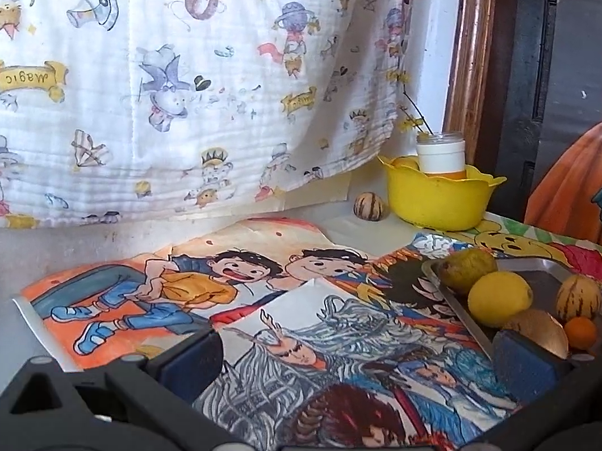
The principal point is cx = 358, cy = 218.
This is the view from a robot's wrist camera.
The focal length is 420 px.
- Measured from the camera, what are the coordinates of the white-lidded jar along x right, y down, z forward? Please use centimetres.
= (13.4, -12.4, 66.1)
